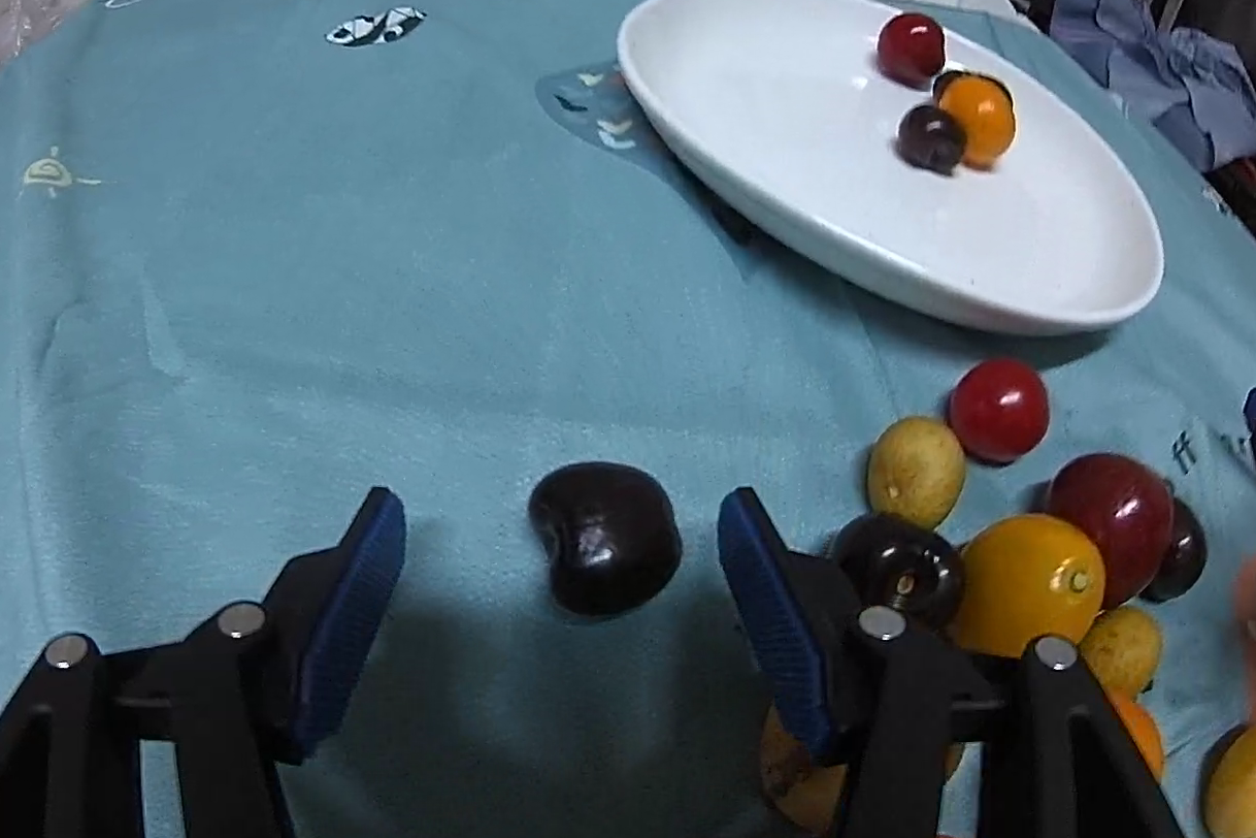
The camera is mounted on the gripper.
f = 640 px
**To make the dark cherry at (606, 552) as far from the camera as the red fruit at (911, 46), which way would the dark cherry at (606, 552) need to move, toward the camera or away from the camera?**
away from the camera

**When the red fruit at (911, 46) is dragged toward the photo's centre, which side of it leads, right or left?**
left

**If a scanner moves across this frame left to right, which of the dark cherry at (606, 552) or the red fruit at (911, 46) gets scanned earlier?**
the dark cherry

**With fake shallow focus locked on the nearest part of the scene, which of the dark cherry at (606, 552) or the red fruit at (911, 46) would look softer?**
the red fruit

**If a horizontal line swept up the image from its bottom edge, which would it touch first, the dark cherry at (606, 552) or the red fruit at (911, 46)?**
the dark cherry

